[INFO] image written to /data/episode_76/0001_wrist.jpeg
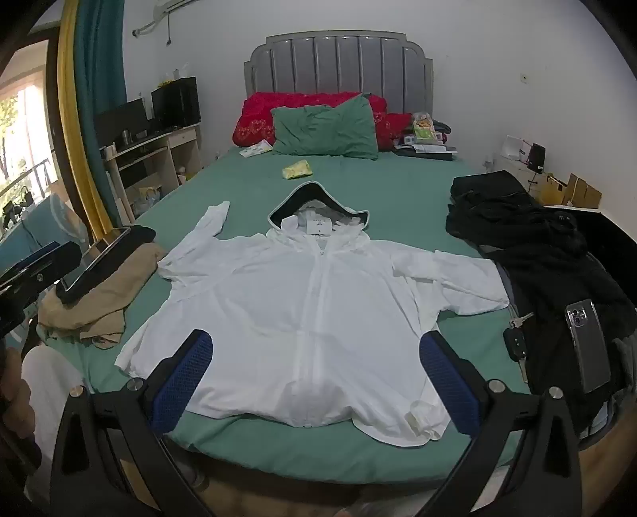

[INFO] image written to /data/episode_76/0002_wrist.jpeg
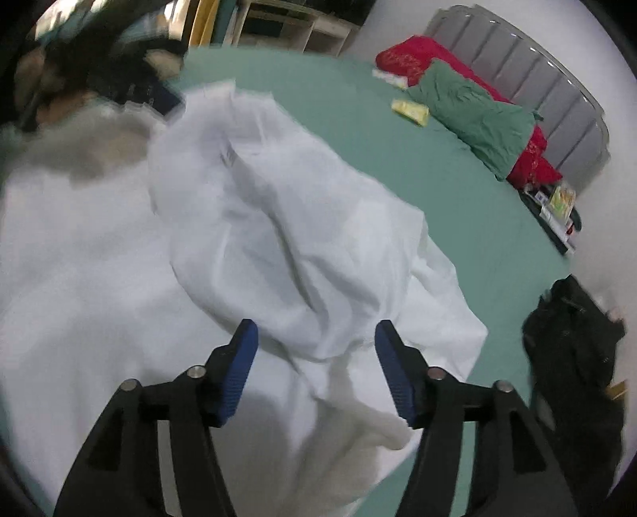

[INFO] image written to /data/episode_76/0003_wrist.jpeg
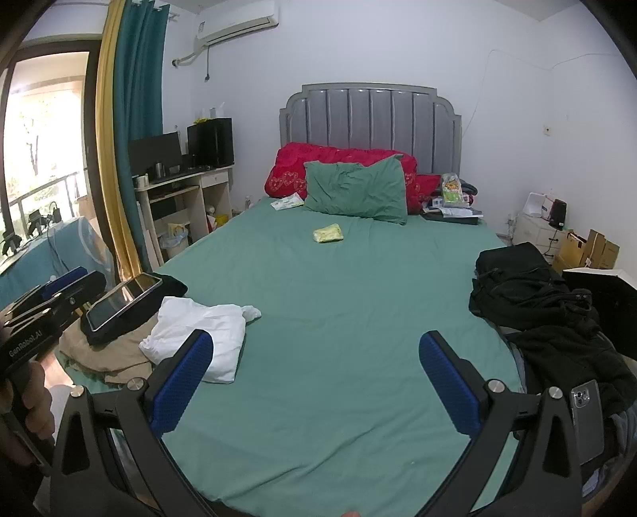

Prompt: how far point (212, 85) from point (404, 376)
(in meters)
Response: 2.565

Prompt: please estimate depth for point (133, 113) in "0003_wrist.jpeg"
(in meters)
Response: 1.227

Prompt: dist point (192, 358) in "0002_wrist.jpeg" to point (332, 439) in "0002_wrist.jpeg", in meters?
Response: 0.096

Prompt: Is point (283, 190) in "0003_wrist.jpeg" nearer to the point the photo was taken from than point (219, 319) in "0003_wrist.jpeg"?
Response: Nope.

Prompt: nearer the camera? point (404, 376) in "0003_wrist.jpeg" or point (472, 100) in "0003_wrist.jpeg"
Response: point (404, 376) in "0003_wrist.jpeg"

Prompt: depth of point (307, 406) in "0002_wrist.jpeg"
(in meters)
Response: 0.125

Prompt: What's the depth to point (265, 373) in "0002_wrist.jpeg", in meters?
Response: 0.128

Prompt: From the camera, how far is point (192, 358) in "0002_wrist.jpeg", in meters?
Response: 0.117

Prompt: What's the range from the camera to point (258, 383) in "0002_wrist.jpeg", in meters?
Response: 0.123

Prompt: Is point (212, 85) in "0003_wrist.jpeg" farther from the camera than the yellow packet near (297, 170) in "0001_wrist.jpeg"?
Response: Yep.

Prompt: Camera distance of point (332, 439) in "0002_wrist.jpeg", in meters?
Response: 0.120

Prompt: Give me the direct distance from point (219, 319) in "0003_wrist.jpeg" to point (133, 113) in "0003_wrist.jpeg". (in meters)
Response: 1.931

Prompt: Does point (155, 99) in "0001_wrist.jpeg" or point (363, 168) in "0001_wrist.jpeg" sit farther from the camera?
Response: point (155, 99) in "0001_wrist.jpeg"

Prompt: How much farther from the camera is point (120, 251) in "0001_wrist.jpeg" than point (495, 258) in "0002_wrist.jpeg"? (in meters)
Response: 0.134

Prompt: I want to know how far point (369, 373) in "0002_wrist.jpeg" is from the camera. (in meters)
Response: 0.145

